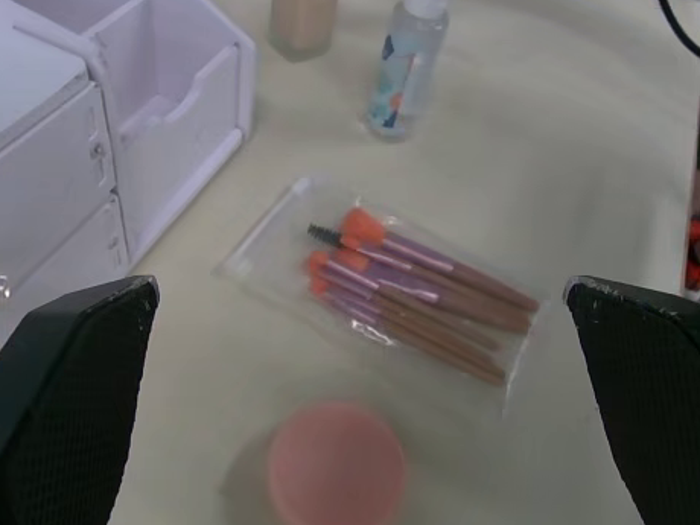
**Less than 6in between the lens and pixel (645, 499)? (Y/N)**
Y.

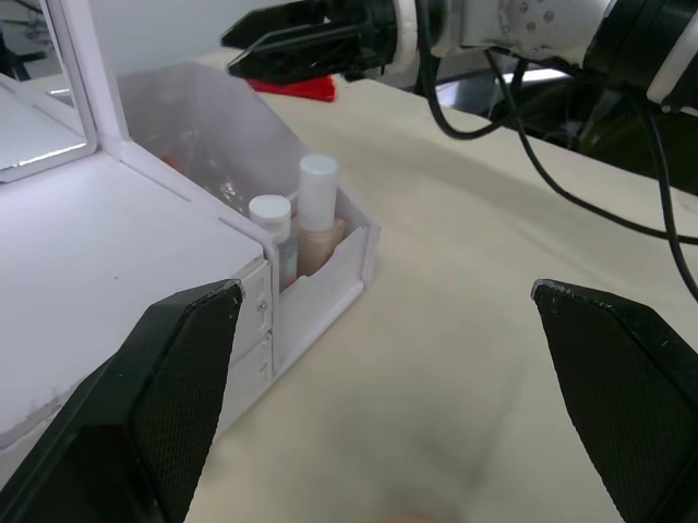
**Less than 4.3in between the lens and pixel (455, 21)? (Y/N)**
N.

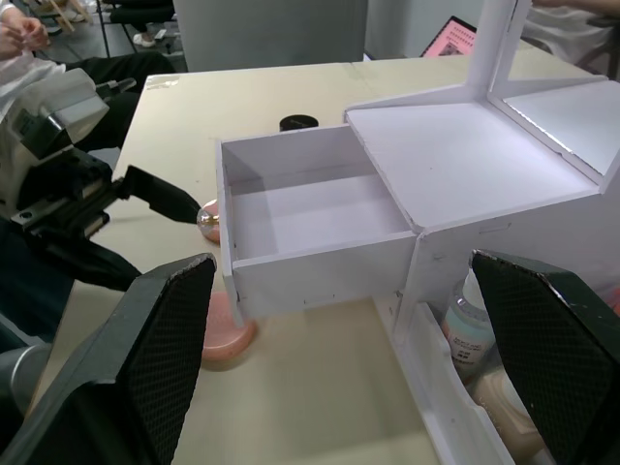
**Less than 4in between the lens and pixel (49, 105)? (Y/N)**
N.

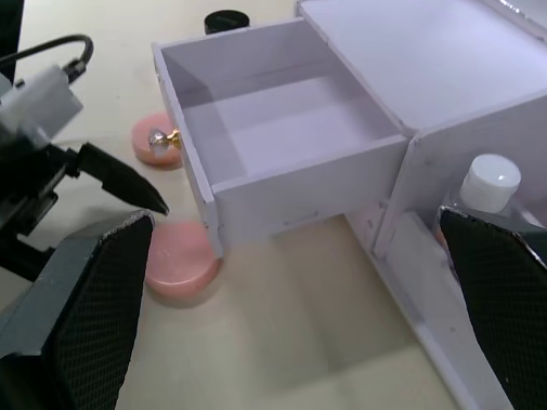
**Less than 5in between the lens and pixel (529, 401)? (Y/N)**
Y.

